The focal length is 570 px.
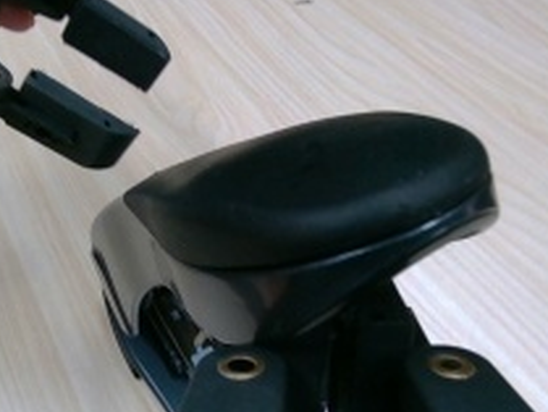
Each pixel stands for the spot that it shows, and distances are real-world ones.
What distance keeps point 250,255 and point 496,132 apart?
327mm

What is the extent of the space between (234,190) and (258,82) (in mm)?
333

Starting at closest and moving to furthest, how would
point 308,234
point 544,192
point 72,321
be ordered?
point 308,234 < point 72,321 < point 544,192

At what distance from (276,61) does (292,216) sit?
361 mm

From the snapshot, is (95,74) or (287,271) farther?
(95,74)

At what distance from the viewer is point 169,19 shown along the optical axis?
1.514 ft

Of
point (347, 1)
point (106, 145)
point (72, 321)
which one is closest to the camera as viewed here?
point (106, 145)

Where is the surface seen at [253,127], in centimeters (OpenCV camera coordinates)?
(-1.4, -5.1, 37.6)

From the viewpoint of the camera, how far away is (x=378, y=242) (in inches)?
2.91

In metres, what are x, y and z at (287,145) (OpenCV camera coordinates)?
(0.002, -0.009, 0.091)

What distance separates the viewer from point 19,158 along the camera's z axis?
1.186 feet

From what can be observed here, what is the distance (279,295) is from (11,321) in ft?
0.82

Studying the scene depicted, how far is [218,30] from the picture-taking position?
17.73 inches

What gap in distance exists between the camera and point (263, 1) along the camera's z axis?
47.6 centimetres

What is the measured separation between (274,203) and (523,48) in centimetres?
40.5

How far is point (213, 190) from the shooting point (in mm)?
86

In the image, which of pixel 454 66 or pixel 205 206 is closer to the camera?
pixel 205 206

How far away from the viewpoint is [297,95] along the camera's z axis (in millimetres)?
396

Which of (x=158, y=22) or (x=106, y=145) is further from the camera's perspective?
(x=158, y=22)

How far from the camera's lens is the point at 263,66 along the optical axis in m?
0.42

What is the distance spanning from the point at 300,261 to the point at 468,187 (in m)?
0.03

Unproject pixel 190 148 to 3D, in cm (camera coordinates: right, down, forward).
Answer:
(-5.4, -3.6, 36.4)

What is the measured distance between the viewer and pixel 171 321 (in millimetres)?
242
